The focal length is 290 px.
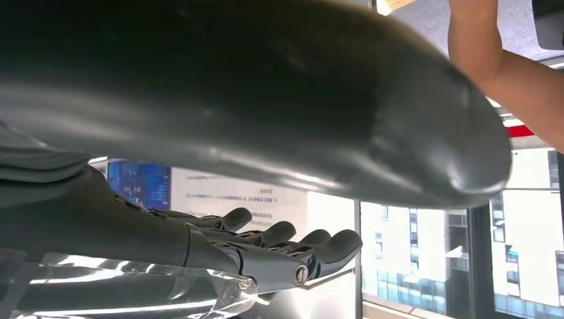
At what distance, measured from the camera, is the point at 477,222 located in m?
2.98

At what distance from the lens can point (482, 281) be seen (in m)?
2.92
